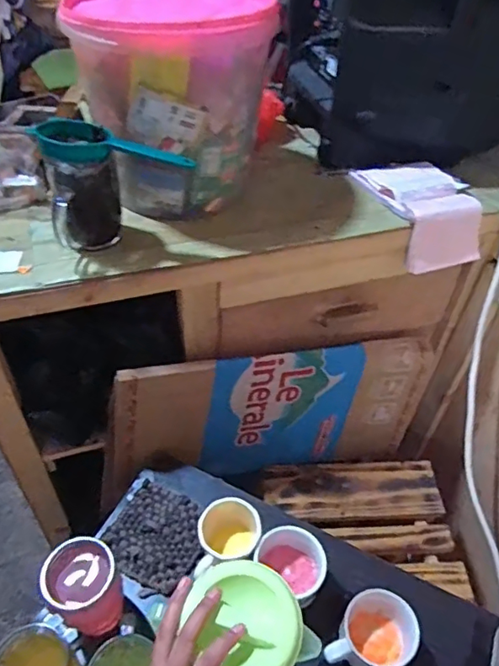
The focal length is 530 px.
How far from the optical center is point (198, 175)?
0.69 metres

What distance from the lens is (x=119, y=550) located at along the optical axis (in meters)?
0.70

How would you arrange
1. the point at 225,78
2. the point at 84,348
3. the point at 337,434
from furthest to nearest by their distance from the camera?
the point at 337,434, the point at 84,348, the point at 225,78

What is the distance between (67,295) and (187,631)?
396 millimetres

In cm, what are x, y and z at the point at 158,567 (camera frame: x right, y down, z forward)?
(-11.8, 30.5, 69.0)

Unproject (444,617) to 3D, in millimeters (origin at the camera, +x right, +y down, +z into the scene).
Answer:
(241, 351, 655)

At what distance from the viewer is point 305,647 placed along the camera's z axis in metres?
0.47

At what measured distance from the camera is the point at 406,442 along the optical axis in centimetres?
108.3

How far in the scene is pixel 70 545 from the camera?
23.47 inches

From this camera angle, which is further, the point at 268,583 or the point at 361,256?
the point at 361,256

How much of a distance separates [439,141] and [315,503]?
1.989 ft

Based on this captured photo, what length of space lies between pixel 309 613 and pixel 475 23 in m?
0.77

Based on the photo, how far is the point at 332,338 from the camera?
2.793 ft

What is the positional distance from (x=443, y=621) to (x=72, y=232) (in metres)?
0.66

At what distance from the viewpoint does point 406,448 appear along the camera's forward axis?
1085 millimetres

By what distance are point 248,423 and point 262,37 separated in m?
0.54

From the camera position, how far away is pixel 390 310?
85.2 cm

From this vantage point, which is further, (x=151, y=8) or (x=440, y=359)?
(x=440, y=359)

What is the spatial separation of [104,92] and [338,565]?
2.154ft

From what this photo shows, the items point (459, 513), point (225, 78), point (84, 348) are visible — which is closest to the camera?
point (225, 78)

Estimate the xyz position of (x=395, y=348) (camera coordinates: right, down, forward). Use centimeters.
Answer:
(23.6, 2.6, 85.8)

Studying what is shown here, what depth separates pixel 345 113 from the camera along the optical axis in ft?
2.59

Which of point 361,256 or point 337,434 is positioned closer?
point 361,256
